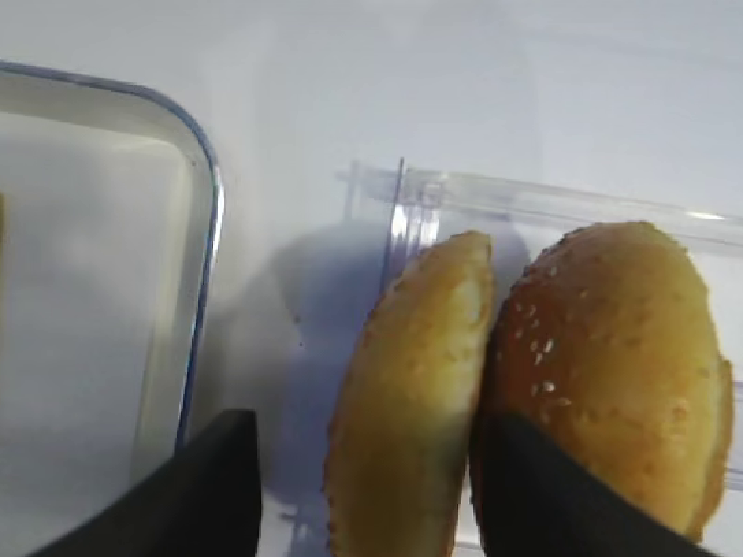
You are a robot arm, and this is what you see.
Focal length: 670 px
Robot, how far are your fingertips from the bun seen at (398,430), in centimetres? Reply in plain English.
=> Distance is 0.6 centimeters.
